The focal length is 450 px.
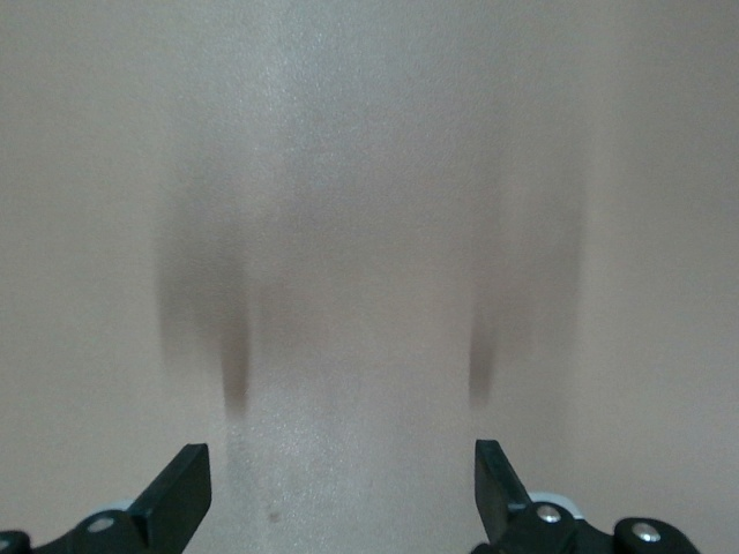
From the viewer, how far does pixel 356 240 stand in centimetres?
15.2

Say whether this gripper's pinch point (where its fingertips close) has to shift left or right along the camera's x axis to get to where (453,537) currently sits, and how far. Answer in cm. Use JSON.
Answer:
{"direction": "right", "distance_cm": 4.0}

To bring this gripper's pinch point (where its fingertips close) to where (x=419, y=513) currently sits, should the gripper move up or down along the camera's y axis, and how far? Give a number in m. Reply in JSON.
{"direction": "down", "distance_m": 0.023}

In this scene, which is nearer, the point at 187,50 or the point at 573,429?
the point at 187,50

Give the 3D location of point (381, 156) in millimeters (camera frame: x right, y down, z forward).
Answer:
(3, -42, 149)

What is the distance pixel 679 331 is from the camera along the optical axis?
0.530 feet

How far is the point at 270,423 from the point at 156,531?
49mm

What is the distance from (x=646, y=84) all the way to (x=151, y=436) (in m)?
0.21

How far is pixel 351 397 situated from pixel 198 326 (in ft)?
0.19

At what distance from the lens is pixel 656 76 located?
152 millimetres

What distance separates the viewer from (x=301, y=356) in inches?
6.10

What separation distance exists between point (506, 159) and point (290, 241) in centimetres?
7.8

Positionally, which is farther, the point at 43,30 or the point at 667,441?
the point at 667,441

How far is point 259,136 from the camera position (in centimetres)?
14.7

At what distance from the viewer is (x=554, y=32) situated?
5.83 inches

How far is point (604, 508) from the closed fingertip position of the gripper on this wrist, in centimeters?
10.1

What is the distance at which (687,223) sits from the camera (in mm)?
157

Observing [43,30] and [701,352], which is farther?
[701,352]

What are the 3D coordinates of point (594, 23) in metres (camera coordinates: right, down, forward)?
(0.074, -0.087, 0.149)

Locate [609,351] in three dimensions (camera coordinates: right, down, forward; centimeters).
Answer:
(8.6, 2.5, 16.1)

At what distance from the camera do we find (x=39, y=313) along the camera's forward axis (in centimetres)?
14.9

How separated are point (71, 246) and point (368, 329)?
0.339 feet

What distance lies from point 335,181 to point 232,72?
4.8 cm

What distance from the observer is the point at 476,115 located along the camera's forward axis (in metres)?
0.15

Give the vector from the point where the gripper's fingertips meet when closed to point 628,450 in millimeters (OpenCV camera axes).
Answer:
(106, 1, 1)
